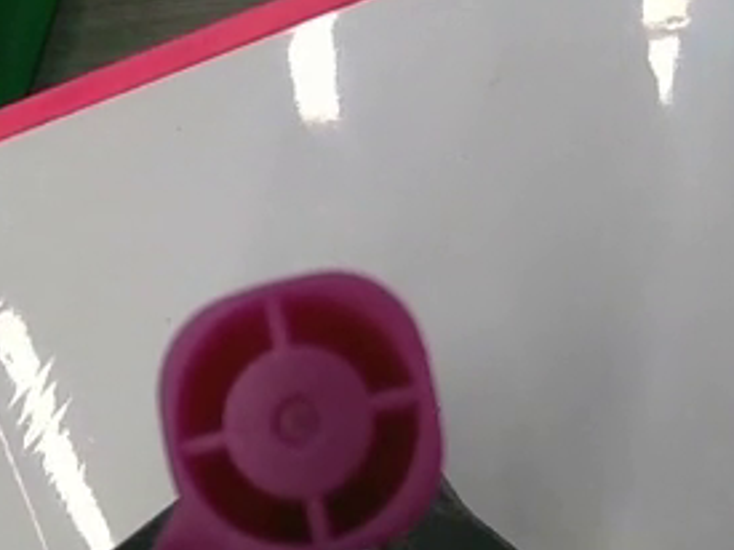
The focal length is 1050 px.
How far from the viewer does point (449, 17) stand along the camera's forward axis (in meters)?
0.187

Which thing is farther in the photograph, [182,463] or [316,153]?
[316,153]

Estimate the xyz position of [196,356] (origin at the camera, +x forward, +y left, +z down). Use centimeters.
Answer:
(6.9, 1.1, 0.5)

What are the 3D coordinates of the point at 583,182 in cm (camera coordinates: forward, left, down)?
(18.7, -3.8, -1.6)

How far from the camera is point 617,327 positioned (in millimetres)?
189

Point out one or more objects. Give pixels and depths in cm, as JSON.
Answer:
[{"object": "whiteboard", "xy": [559, 185], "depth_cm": 18.8}, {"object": "magenta marker", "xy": [300, 425], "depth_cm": 6.9}]

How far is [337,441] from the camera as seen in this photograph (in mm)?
69

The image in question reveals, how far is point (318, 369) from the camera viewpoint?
0.069m

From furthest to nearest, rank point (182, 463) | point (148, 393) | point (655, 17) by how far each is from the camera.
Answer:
point (148, 393) > point (655, 17) > point (182, 463)

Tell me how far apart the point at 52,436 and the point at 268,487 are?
0.156 meters

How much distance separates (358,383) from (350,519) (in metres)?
0.010

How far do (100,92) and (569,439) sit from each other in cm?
11.0

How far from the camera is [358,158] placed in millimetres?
194

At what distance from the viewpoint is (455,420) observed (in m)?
0.196

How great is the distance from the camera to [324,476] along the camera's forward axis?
2.68 inches

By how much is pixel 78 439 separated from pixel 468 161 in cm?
9.6

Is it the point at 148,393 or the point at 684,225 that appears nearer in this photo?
the point at 684,225

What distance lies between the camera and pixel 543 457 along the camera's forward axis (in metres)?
0.194
